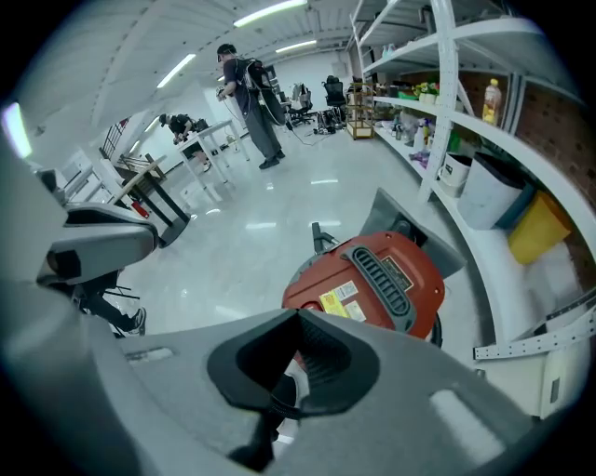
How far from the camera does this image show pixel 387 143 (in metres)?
1.451

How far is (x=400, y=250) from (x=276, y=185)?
1.308 m

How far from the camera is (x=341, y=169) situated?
1.222 metres

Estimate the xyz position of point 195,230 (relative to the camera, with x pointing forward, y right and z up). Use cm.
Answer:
(122.6, -105.2, 9.7)

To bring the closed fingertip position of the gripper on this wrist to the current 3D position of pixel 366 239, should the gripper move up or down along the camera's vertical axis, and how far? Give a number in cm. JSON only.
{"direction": "up", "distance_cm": 5.4}

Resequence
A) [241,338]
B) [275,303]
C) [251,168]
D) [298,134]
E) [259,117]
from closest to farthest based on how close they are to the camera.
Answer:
[241,338] < [275,303] < [259,117] < [251,168] < [298,134]

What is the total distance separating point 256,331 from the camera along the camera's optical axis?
0.226ft

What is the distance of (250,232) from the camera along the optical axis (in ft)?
3.189

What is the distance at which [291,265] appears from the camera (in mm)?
734

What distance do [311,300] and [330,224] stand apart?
0.690 meters

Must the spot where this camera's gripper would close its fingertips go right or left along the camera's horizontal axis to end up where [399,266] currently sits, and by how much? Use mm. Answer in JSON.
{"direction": "right", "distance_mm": 154}

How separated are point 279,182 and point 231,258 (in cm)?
87.1

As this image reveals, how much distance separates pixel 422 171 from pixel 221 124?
2.368 m

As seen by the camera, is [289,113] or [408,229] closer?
[408,229]

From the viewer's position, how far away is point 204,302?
0.710 metres

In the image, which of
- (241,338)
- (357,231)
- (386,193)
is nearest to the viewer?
(241,338)

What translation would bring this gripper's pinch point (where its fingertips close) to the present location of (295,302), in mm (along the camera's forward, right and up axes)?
(100, 1, -44)

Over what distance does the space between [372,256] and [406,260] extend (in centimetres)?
6.4

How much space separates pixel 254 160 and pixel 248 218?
153.3 centimetres

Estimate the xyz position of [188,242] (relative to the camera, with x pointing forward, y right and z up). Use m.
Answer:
(1.135, -1.055, -0.023)

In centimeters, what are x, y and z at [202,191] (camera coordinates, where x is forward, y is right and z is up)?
(186.7, -150.4, 74.2)

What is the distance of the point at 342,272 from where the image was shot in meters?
0.206

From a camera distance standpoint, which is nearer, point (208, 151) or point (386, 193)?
point (386, 193)

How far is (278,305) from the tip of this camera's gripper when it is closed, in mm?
575

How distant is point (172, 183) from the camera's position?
3.509 m

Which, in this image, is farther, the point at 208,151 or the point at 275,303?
the point at 208,151

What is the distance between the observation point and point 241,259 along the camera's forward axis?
84.2cm
